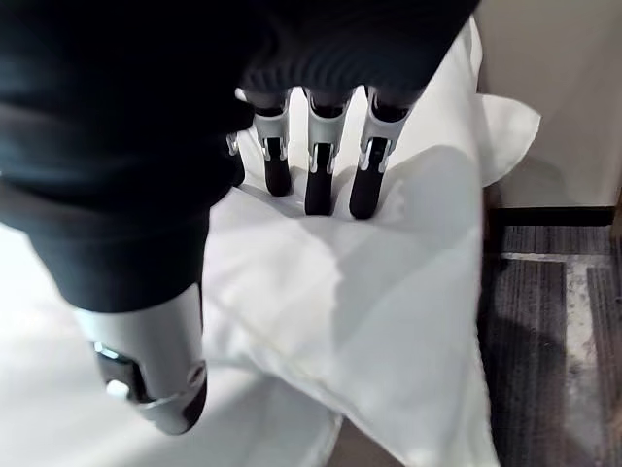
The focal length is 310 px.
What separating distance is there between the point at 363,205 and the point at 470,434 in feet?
0.339

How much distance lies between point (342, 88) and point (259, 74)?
2.2 centimetres

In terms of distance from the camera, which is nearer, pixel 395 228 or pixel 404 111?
pixel 404 111

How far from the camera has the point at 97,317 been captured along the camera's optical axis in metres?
0.067

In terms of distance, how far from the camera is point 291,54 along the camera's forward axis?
5.8 centimetres

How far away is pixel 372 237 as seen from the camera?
14.8 centimetres

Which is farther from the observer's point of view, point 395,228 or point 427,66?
point 395,228

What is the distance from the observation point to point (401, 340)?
0.408ft

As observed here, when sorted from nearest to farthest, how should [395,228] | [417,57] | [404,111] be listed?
[417,57] → [404,111] → [395,228]

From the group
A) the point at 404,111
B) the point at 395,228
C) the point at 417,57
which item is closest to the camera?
the point at 417,57

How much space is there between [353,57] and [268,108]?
0.265 feet

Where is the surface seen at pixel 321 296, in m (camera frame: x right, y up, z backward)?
(0.011, -0.021, -0.137)

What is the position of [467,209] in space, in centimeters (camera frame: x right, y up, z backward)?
(8.6, 1.9, -15.4)

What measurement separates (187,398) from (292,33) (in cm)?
9.0

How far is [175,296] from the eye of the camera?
0.231 feet

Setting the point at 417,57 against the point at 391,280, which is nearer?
the point at 417,57

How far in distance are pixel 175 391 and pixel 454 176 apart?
0.160m

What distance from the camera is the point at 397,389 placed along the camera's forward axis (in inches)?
4.59

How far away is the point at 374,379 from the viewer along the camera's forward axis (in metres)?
0.119

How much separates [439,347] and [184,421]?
96mm

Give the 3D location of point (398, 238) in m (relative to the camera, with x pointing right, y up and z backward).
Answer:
(0.050, 0.005, -0.148)

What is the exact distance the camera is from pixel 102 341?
0.072 m

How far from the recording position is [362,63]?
6.4cm
